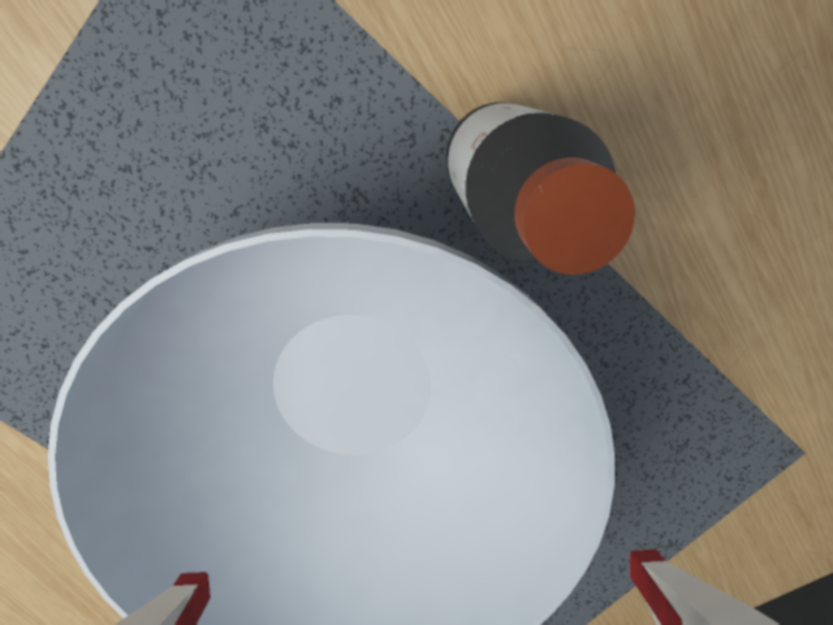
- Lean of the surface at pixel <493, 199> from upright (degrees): 23 degrees
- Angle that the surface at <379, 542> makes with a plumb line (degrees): 42 degrees
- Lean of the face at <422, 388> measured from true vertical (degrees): 90 degrees
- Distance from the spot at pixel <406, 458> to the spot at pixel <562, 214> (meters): 0.214 m
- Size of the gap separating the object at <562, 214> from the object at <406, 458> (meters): 0.007 m
